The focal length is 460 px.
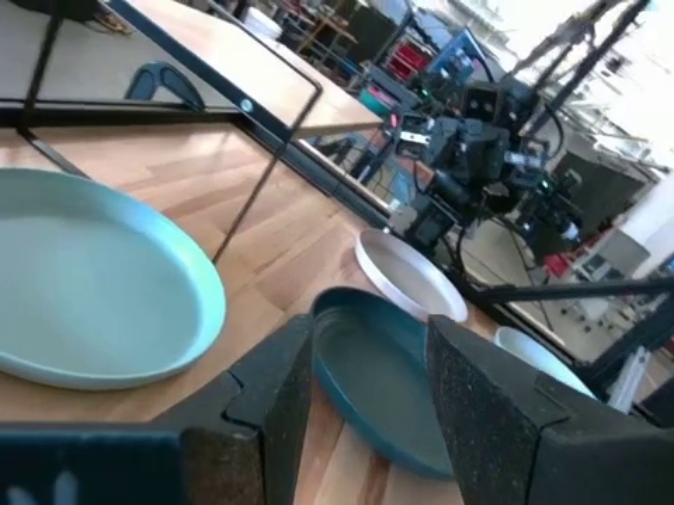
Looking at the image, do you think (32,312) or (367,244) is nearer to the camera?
(32,312)

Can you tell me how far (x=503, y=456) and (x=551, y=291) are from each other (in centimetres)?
71.9

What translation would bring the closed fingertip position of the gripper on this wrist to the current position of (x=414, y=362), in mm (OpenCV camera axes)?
(69, 92, 351)

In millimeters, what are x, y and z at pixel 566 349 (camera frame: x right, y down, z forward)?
(423, 180, 833)

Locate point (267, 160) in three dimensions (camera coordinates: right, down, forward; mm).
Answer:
(-109, -144, 713)

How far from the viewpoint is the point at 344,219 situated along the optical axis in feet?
2.321

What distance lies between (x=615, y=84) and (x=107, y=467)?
17.934 feet

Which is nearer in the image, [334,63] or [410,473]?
[410,473]

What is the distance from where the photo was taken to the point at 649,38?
13.997 feet

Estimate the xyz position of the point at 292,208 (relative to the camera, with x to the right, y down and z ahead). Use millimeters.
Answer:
(-60, -60, 618)

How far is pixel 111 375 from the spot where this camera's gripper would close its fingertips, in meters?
0.207

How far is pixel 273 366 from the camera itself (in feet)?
0.247

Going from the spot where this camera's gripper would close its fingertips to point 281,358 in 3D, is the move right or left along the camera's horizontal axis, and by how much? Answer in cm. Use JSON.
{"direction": "left", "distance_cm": 1.9}

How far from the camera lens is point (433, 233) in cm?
73.2

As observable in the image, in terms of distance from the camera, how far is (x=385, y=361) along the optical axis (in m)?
0.430

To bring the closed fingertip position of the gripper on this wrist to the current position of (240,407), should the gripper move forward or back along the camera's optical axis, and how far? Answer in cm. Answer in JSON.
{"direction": "back", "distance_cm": 4.8}

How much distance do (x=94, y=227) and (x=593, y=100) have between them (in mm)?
5266

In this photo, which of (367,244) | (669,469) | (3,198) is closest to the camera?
(669,469)

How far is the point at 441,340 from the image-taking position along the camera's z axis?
0.307 feet

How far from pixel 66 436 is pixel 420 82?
80.22 inches

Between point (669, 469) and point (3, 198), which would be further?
point (3, 198)

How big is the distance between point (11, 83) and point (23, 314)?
2550 millimetres

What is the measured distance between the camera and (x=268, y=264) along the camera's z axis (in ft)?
1.504

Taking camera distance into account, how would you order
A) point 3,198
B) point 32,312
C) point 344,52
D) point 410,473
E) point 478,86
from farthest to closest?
point 344,52
point 478,86
point 410,473
point 3,198
point 32,312

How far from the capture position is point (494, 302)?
74.8 cm

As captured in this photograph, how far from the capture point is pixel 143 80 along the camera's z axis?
62.1cm

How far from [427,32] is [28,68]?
3.615 m
